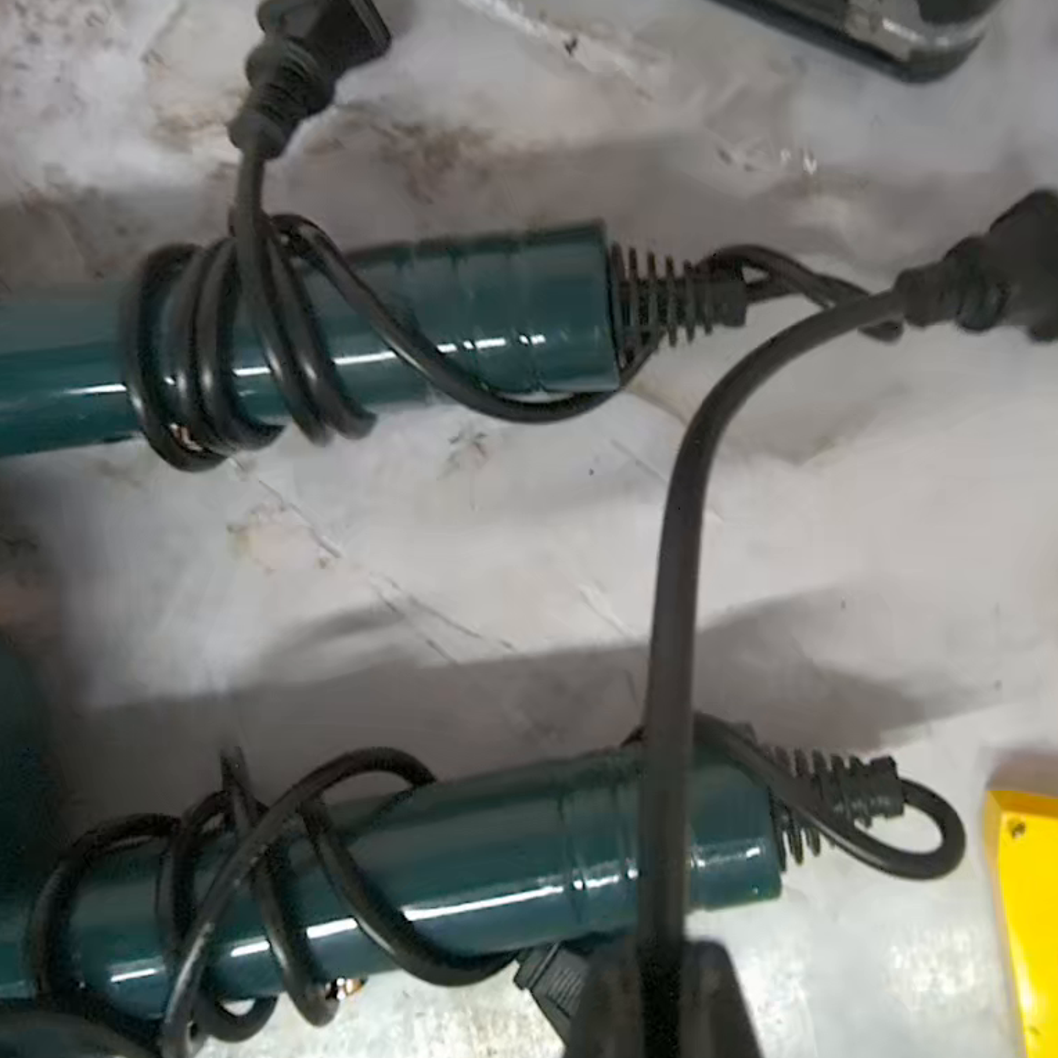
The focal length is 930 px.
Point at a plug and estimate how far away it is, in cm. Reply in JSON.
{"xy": [324, 28], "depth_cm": 19.9}
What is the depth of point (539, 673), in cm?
22.1
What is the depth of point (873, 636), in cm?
21.1
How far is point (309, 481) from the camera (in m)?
0.23
